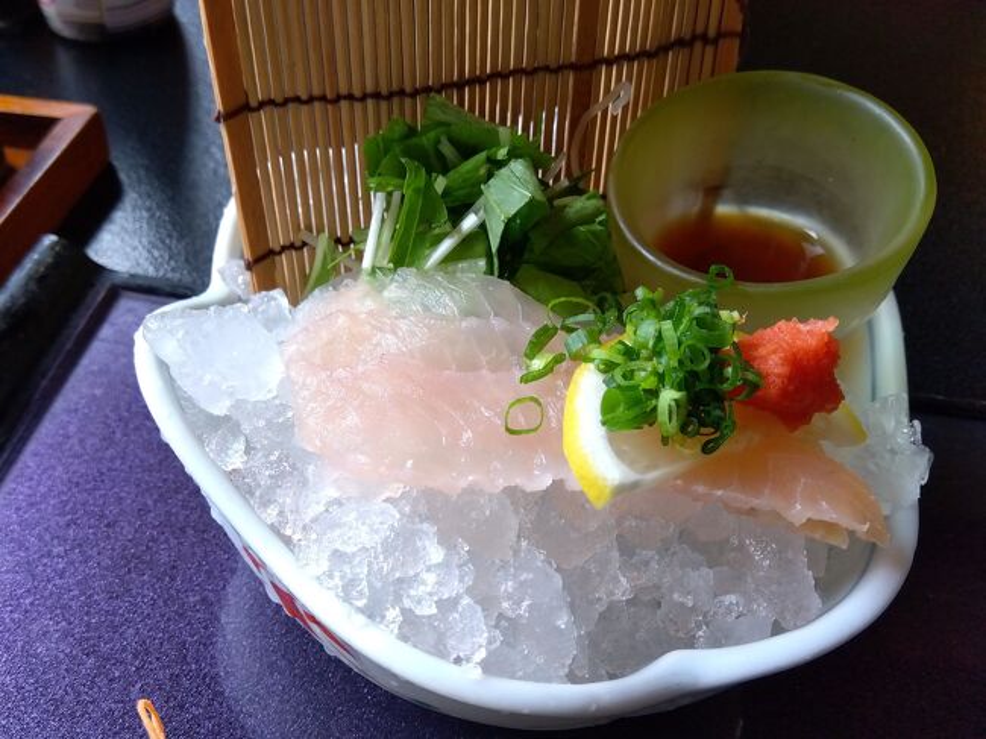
- sensor-to-ice cube located at (217, 354) distance: 13.9 inches.
- estimated depth of the white ceramic bowl located at (528, 695): 12.1 inches.
- the raw fish fillet located at (422, 384) distance to camera: 13.3 inches.
- the green glass cup located at (780, 181) camera range: 16.5 inches.
- d(point (646, 90), the ice cube located at (217, 354)): 5.5 inches.
- deeper object, point (490, 23) vs the lemon slice located at (613, 449): Point (490, 23).
